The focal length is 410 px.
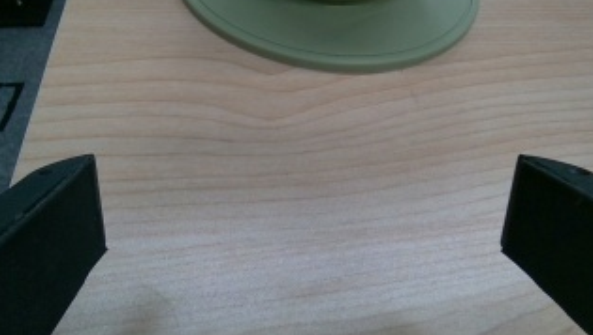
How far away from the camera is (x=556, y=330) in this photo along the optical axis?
0.122 m

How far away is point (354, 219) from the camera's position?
13.4 cm

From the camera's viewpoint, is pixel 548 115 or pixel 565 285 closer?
pixel 565 285

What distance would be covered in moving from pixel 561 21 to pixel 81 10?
23.6 cm

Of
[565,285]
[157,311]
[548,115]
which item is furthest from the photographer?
[548,115]

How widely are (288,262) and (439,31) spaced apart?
132 mm

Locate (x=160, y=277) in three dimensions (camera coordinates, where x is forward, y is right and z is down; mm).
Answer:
(116, -39, 31)

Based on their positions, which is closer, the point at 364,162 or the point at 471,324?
the point at 471,324

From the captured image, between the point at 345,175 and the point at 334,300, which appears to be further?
the point at 345,175

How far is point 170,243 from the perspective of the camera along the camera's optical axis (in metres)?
0.122

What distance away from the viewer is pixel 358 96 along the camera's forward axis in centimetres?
16.5

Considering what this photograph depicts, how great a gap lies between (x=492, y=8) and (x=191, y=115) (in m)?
0.166

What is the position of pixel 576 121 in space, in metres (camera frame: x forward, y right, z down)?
(0.172, 0.112, -0.019)

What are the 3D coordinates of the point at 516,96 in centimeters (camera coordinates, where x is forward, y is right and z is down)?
(17.6, 9.2, -3.0)

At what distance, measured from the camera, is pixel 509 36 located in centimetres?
20.1

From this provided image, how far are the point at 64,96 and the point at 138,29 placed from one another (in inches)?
1.86

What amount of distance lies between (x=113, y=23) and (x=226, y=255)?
12.1 cm

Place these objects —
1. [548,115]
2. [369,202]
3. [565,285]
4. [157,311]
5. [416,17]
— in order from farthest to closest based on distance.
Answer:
[416,17] > [548,115] > [369,202] > [157,311] > [565,285]

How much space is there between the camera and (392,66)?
17.5cm

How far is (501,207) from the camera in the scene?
14.3 centimetres

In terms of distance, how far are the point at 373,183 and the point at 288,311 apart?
5.2 cm

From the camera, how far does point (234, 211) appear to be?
130 mm

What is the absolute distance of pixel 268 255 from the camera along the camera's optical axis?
0.406 ft
